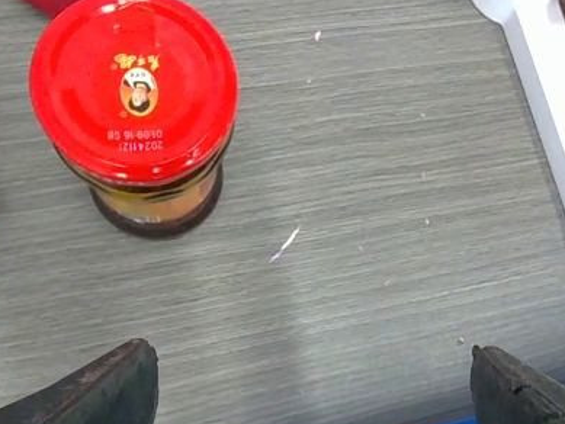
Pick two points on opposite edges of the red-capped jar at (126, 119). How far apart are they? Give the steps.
Physical span ~ 6.5 cm
Opposite edges: (64, 161), (229, 51)
Span in pixels = sqrt((229 - 64)**2 + (161 - 51)**2) = 198 px
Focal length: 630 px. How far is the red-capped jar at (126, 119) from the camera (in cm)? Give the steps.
Distance = focal length * physical span / span in pixels = 630 * 6.5 / 198 = 20.7 cm
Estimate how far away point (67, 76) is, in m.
0.197
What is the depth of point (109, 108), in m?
0.199
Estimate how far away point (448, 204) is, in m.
0.366
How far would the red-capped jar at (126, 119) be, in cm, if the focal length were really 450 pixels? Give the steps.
Distance = focal length * physical span / span in pixels = 450 * 6.5 / 198 = 14.8 cm
